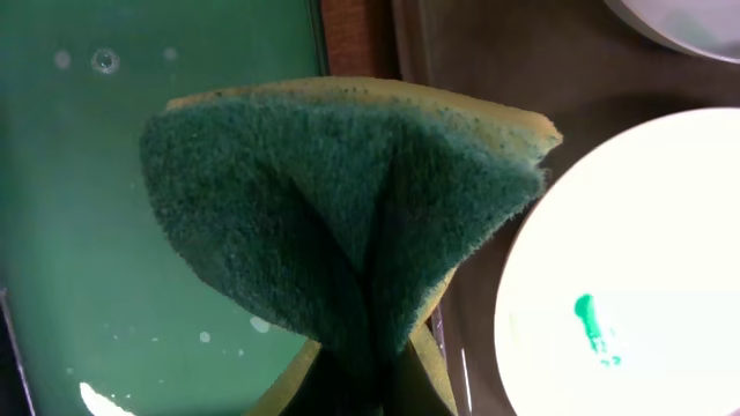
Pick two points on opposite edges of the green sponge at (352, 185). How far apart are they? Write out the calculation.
Real size ≈ 4.9 cm
Opposite edges: (228, 91), (455, 264)
Apparent size = √((455 − 228)² + (264 − 91)²) = 285 px
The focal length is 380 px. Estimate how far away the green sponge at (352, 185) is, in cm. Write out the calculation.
Depth = focal length × real size ÷ apparent size = 380 × 4.9 ÷ 285 = 6.5 cm
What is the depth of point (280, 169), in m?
0.07
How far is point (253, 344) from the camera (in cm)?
19.1
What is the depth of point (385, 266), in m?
0.07
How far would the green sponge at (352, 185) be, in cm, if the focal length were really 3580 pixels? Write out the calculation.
Depth = focal length × real size ÷ apparent size = 3580 × 4.9 ÷ 285 = 61.6 cm
